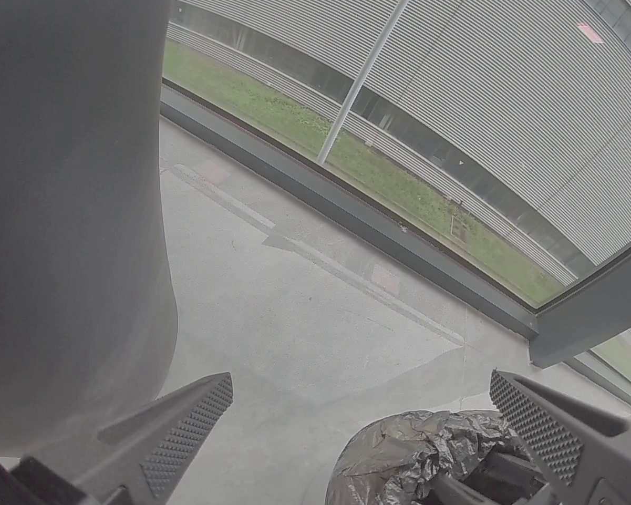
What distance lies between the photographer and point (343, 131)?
576 mm

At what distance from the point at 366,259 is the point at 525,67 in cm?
50.8

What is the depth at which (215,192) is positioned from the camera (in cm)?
56.3

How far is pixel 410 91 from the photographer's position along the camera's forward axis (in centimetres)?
46.4

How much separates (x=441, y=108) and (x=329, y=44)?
10.32 inches

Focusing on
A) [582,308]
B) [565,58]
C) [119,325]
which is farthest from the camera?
[582,308]

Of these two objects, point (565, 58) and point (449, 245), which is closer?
point (565, 58)

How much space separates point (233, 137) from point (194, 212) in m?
0.22

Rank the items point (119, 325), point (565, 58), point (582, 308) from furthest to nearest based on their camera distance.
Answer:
point (582, 308) → point (565, 58) → point (119, 325)

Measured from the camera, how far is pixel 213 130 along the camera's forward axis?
0.61 meters

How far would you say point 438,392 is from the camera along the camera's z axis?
463 mm

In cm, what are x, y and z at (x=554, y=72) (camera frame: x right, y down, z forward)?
(41.8, -32.7, 31.3)

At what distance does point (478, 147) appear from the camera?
47.4 cm

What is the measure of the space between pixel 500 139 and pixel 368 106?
0.938 feet

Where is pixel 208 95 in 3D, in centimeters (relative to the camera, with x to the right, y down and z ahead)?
(-29.3, -40.7, 64.4)

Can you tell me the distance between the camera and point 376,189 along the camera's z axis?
63.1 centimetres

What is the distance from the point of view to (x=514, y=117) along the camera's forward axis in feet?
1.32

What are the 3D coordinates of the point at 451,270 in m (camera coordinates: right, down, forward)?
(0.332, 0.048, 0.616)

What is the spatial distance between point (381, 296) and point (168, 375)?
41.2 centimetres

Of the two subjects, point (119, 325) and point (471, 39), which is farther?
point (471, 39)

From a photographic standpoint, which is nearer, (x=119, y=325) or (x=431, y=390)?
(x=119, y=325)

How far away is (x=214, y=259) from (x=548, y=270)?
801 millimetres

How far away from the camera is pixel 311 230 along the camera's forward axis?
0.59 meters
